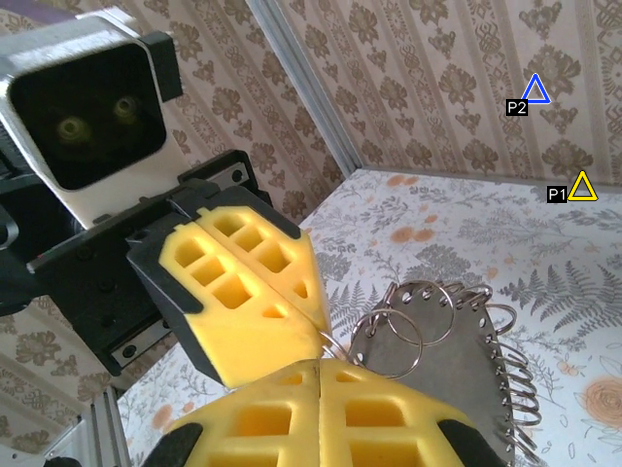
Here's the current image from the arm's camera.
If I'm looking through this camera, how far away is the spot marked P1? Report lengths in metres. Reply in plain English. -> Looking through the camera, the spot marked P1 is about 0.538m away.
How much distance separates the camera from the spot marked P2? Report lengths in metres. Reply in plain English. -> In camera coordinates, the spot marked P2 has a depth of 0.511m.
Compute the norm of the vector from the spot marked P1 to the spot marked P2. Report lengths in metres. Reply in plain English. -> The estimated distance from the spot marked P2 to the spot marked P1 is 0.156m.
